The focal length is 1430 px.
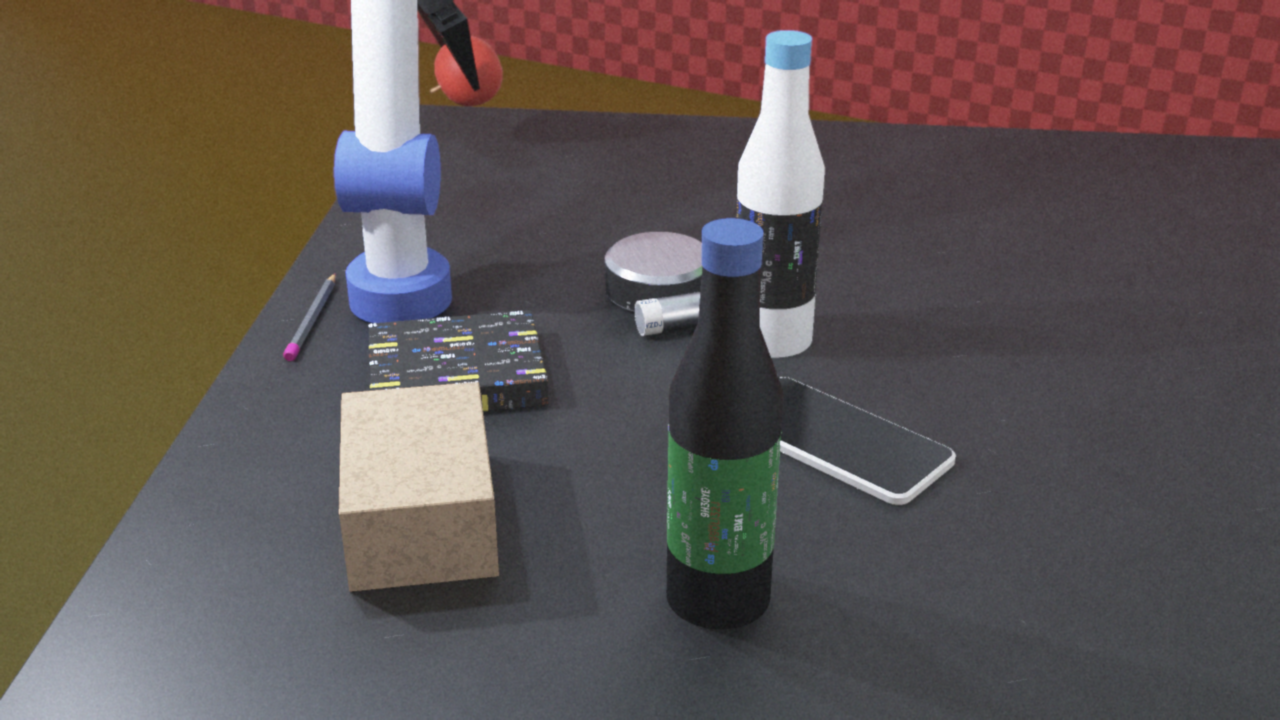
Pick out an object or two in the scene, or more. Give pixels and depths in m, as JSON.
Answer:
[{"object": "phone", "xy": [858, 445], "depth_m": 0.939}, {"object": "can", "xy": [652, 268], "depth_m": 1.096}]

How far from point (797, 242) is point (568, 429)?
208mm

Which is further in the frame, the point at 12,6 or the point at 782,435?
the point at 12,6

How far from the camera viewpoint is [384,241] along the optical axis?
1065mm

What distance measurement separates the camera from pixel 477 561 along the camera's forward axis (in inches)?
32.59

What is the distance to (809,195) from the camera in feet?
3.249

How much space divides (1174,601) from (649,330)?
419 mm

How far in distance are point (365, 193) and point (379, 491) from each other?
0.995 feet

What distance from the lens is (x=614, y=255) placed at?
43.87 inches

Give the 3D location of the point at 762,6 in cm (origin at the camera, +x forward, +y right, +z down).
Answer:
(390.6, 33.4, -96.4)

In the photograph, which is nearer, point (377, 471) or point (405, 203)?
point (377, 471)

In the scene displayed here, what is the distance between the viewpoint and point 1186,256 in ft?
3.912

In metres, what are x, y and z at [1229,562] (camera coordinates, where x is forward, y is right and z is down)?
(0.849, 0.350, 0.120)

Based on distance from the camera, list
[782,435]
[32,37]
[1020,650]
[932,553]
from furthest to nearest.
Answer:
[32,37] → [782,435] → [932,553] → [1020,650]

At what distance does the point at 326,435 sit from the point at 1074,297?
587 mm

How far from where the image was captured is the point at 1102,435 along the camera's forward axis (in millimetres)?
964

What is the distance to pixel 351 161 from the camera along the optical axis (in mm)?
1033

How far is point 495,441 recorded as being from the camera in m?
0.956
